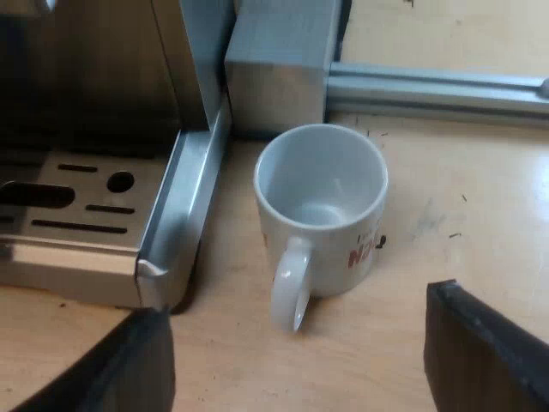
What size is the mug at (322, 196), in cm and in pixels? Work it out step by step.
Real span ≈ 12.0 cm
Opposite edges: (313, 125), (335, 294)
Span in the image = √((335 - 313)² + (294 - 125)²) = 170 px
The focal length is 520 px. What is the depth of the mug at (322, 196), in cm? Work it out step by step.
Depth = focal length · real span / span in the image = 520 · 12.0 / 170 = 36.7 cm
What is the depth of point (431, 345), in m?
0.111
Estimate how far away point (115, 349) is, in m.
0.094
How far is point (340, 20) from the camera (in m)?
0.527
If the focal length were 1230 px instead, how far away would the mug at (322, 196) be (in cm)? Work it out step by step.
Depth = focal length · real span / span in the image = 1230 · 12.0 / 170 = 86.8 cm
